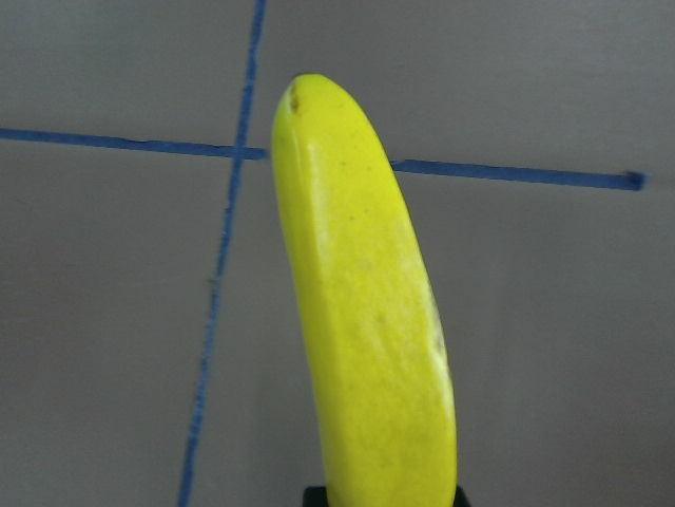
Camera distance of the spot at pixel (618, 105)?
A) 0.349 m
B) 0.160 m
A

I'm trying to figure out if the spot at pixel (582, 349) or the spot at pixel (170, 435) is closer to the camera. Which?
A) the spot at pixel (582, 349)
B) the spot at pixel (170, 435)
A

Which one is closer to the lens, the spot at pixel (282, 423) or the spot at pixel (113, 132), in this image?
A) the spot at pixel (113, 132)
B) the spot at pixel (282, 423)
B

Which has the larger distance to the camera, the spot at pixel (489, 316) or the spot at pixel (91, 372)?
A) the spot at pixel (91, 372)
B) the spot at pixel (489, 316)
A

Between the spot at pixel (582, 349) and the spot at pixel (282, 423), what's the distance?
A) 0.318 m
B) 0.225 m
C) 0.635 m
D) 0.449 m
B

How long would a straight line from the spot at pixel (170, 435) to the spot at pixel (489, 316) be?
A) 0.101 m
B) 0.165 m
C) 0.269 m
D) 0.441 m
C

